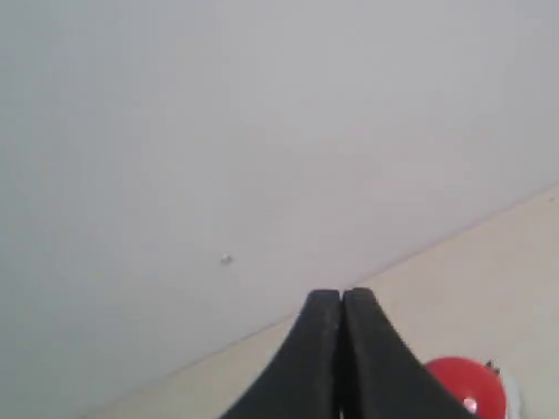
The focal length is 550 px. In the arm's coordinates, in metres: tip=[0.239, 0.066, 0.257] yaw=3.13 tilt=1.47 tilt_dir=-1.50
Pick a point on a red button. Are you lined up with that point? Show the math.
Red button: pixel (468, 392)
Where the gripper would land if lowered straight down: below the image
Offset right in the image: about -0.058 m
Offset up in the image: about 0.179 m
Image right, in the arm's axes = (cos(yaw), sin(yaw)) = (cos(3.13), sin(3.13)) = (-1.000, 0.012)
Image up, in the arm's axes = (-sin(yaw), cos(yaw)) = (-0.012, -1.000)
Move = offset right * image right + offset up * image up = -0.058 * (-1.000, 0.012) + 0.179 * (-0.012, -1.000) = (0.056, -0.180) m
New position = tip + move = (0.239, 0.066) + (0.056, -0.180) = (0.295, -0.114) m
Distance to move = sqrt(0.056^2 + (-0.180)^2) = 0.189 m
Lined up (within 0.02 m)? 0.189 >= 0.02, so no
